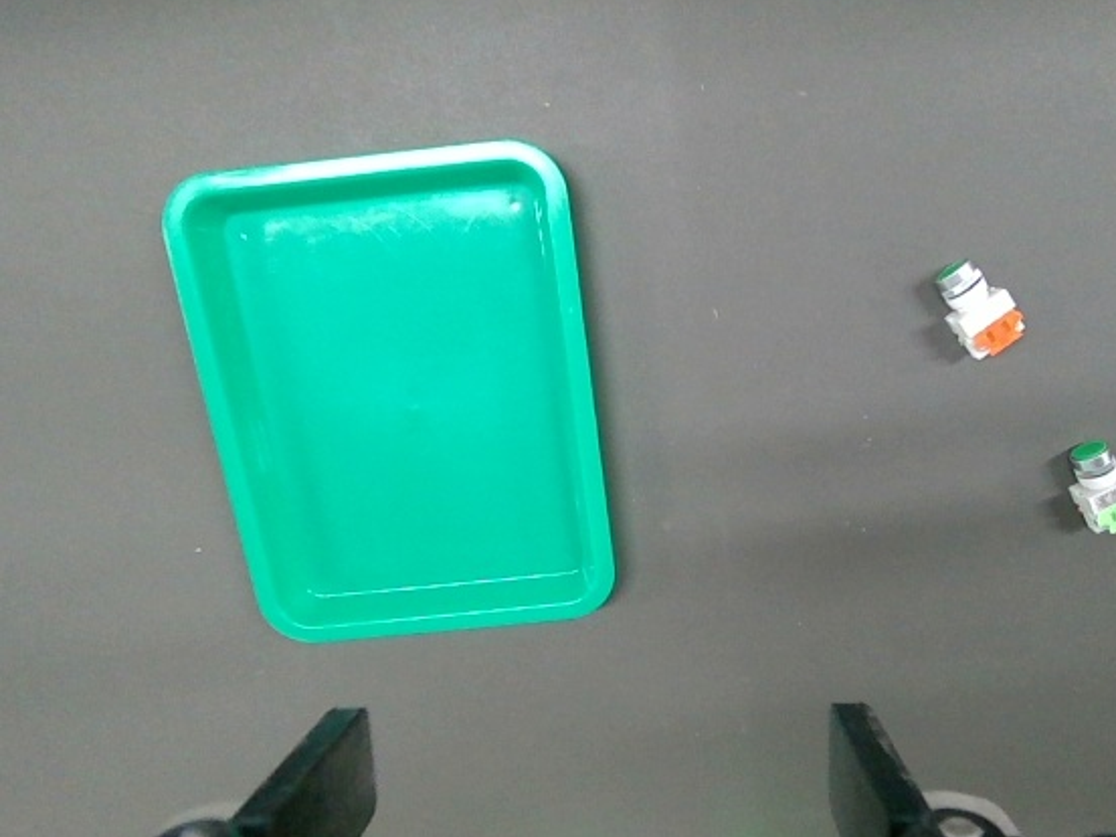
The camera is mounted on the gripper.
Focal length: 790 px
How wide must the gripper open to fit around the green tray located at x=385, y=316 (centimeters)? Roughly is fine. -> around 26 centimeters
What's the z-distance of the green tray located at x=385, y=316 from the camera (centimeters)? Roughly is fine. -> around 55 centimeters
